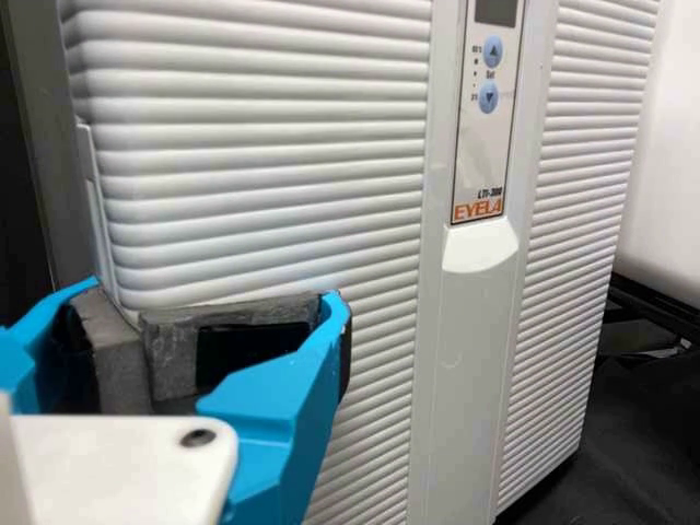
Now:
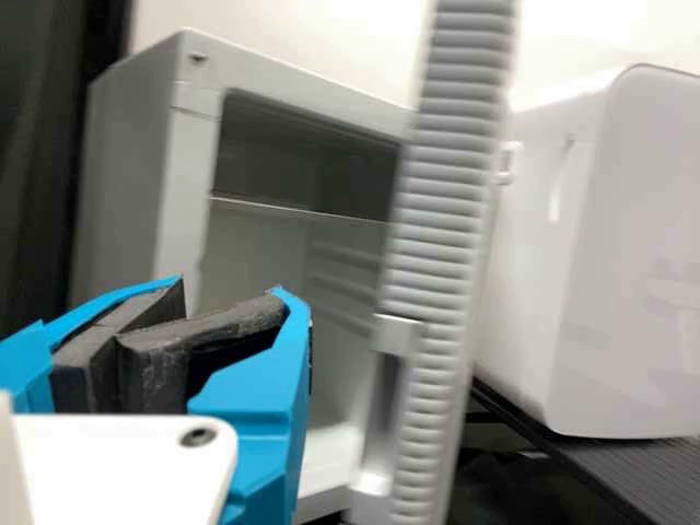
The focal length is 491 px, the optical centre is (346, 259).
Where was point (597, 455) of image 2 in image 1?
out of view
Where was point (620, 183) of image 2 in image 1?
out of view
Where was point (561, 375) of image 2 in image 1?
out of view
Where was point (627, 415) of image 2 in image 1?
out of view
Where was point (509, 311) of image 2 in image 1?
[671, 168]
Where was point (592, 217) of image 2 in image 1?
out of view
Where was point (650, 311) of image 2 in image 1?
out of view
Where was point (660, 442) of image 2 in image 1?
out of view
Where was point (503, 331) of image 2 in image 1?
[661, 202]
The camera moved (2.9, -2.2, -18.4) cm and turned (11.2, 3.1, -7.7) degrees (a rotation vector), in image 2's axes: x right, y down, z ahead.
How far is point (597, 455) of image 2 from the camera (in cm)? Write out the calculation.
Match in image 1: out of view, so can't triangulate
Depth by eye: about 46.1 cm
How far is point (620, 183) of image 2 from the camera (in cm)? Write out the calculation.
Match in image 1: out of view, so can't triangulate
Depth by eye: about 42.8 cm
